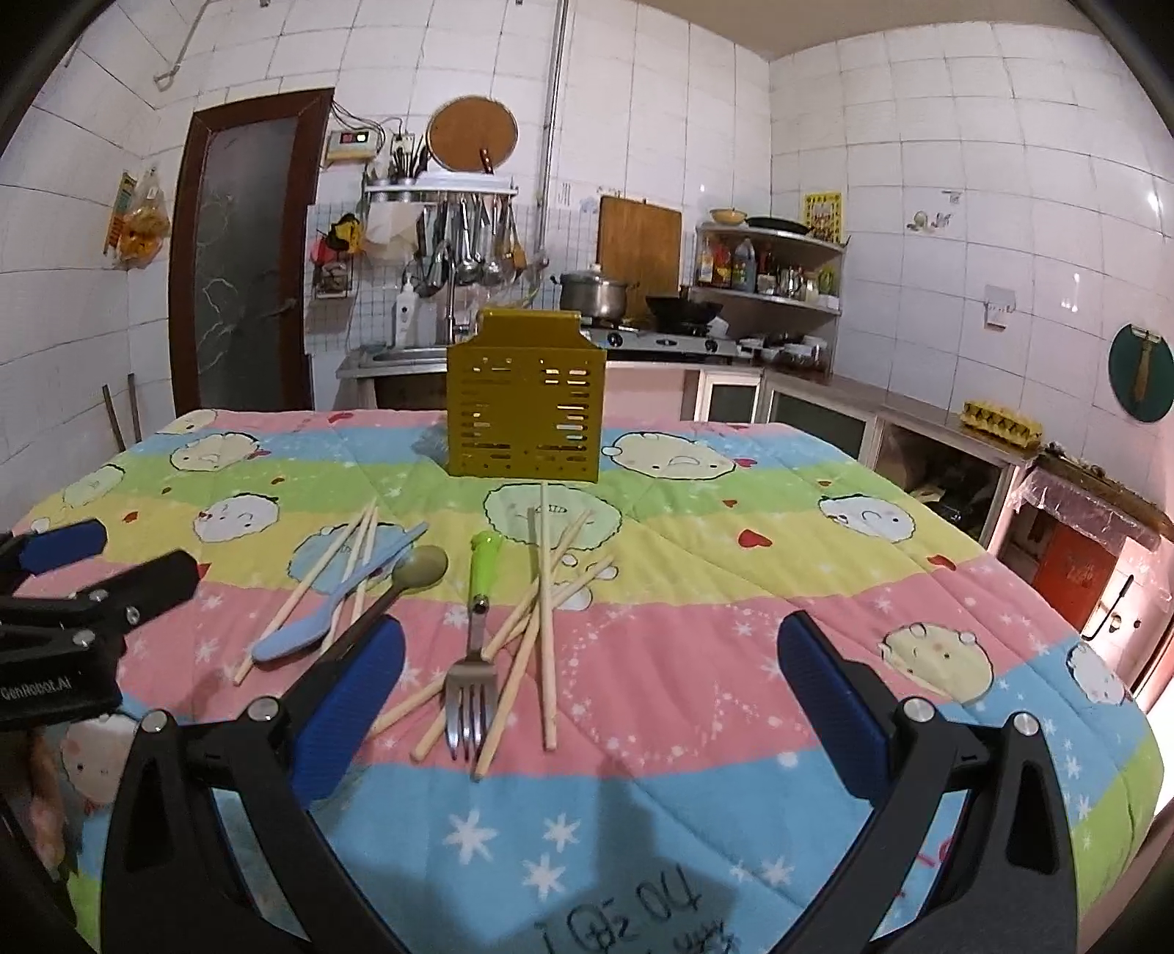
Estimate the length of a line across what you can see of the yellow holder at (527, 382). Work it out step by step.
Real size: about 14.8 cm
Edge pixels: (447, 391), (602, 397)
Apparent size = sqrt((602 - 447)^2 + (397 - 391)^2) = 155 px
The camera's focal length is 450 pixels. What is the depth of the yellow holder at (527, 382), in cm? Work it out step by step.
Distance = focal length * real size / apparent size = 450 * 14.8 / 155 = 43.0 cm
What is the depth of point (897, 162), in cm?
128.8
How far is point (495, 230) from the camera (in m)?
1.530
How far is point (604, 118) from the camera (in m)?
1.534
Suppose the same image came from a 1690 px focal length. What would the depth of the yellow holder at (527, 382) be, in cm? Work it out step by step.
Distance = focal length * real size / apparent size = 1690 * 14.8 / 155 = 161.4 cm
